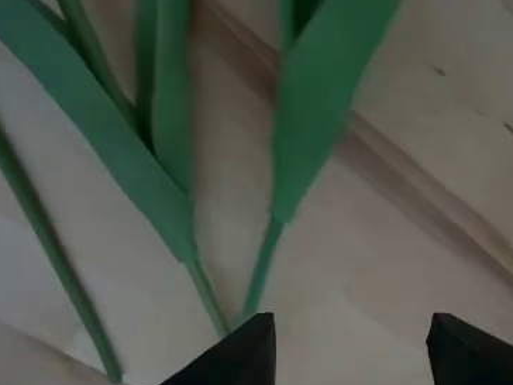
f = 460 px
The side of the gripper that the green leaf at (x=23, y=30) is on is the left.
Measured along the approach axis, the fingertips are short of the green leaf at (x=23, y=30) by 0.014 m.
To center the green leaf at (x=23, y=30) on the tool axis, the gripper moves 0.074 m left and 0.066 m up.
